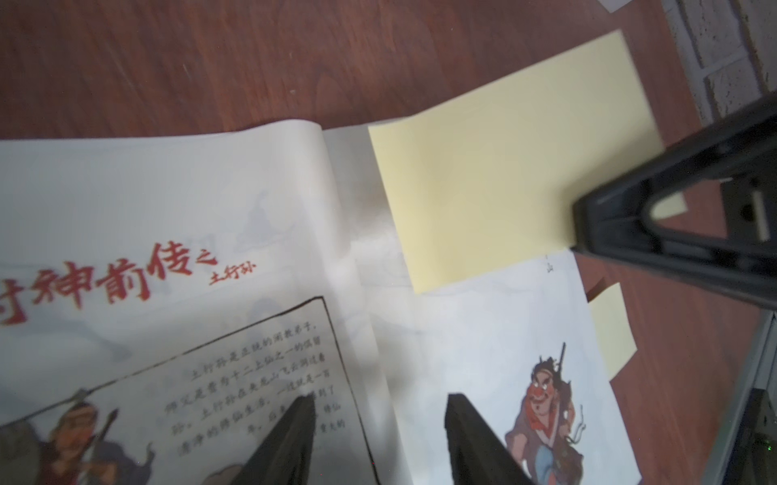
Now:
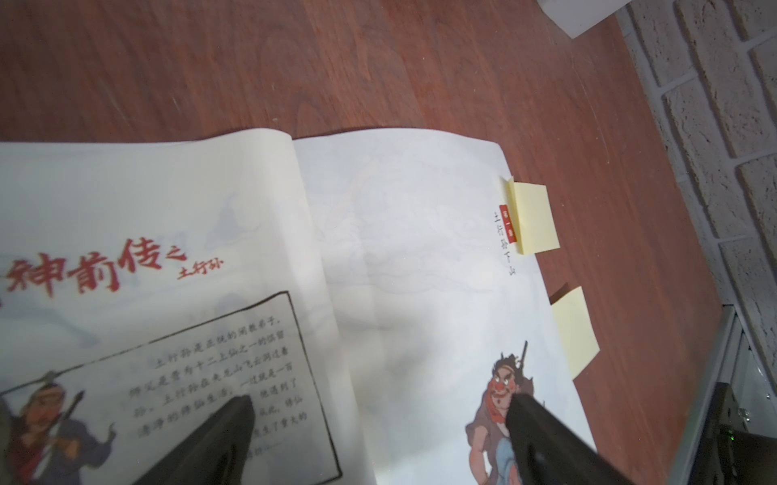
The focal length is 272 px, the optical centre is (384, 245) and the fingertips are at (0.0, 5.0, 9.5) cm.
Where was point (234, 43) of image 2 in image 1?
[249, 5]
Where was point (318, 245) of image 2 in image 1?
[351, 245]
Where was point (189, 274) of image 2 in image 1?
[220, 279]
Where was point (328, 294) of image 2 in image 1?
[364, 298]
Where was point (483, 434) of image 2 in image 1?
[522, 442]
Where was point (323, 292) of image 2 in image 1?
[358, 296]
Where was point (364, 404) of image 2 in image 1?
[401, 412]
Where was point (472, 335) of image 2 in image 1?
[510, 338]
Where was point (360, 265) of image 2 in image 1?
[394, 266]
